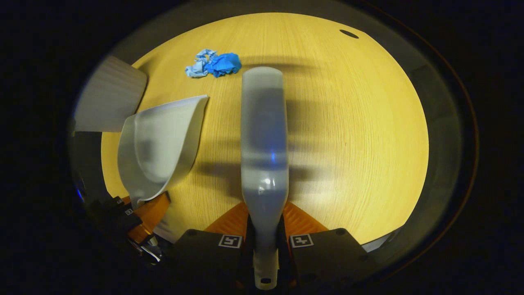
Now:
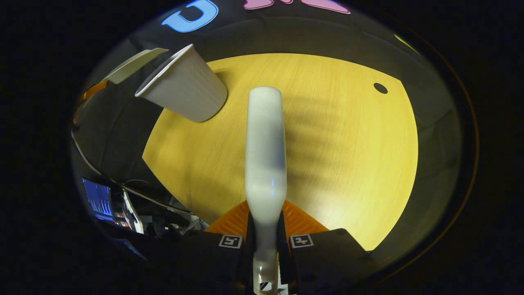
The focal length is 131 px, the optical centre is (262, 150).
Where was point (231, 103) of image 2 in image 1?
hidden
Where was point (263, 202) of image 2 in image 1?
moved
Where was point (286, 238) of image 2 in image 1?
on the gripper
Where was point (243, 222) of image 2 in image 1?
on the gripper
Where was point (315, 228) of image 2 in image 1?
on the gripper
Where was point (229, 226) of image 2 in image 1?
on the gripper
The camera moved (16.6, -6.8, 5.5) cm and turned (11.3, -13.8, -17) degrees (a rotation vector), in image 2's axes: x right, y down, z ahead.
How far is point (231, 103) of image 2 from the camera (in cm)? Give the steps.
Same point in image 1: hidden, so can't triangulate
Depth by eye ≈ 31.8 cm
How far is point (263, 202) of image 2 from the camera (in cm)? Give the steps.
Same point in image 1: it moved, so can't triangulate
Depth by eye ≈ 9.0 cm
